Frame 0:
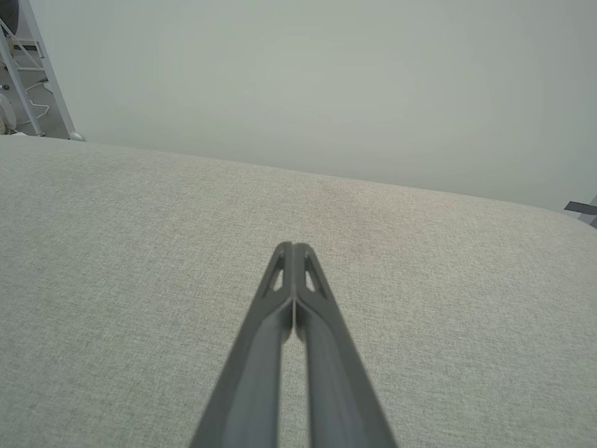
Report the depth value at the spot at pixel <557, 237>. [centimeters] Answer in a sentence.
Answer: The spot at pixel <557, 237> sits about 36.9 cm away.
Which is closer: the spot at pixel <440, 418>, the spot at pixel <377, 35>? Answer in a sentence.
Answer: The spot at pixel <440, 418> is the nearer one.
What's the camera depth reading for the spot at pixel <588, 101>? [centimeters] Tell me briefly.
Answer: About 45.9 cm from the camera.
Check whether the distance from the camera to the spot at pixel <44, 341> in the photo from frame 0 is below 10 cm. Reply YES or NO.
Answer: NO
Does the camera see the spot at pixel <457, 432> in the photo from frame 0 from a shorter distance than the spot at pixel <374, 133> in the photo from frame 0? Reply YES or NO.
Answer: YES
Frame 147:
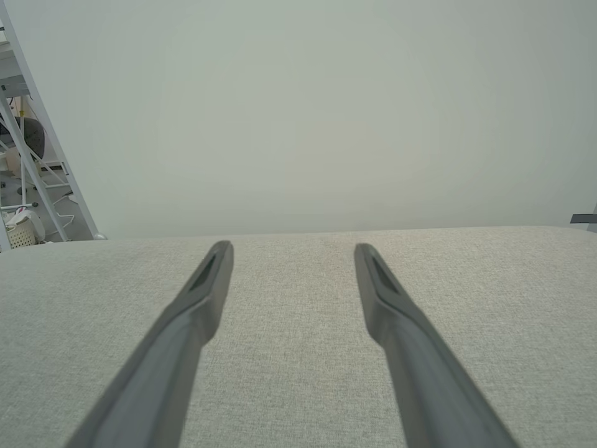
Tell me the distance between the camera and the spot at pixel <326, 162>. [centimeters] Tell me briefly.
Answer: About 59.4 cm.
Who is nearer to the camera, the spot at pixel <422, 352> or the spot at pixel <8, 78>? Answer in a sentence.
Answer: The spot at pixel <422, 352> is in front.
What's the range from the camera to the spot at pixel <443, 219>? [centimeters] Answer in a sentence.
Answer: I'd estimate 60.4 cm.
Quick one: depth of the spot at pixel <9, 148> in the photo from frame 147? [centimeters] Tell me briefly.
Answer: Looks like 187.7 cm.
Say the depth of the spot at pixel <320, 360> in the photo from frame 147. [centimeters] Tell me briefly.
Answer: Depth: 24.9 cm.
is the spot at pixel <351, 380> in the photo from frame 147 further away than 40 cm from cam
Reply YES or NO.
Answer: NO
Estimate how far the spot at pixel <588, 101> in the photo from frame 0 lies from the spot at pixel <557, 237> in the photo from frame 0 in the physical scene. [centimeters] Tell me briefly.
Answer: About 25.3 cm.
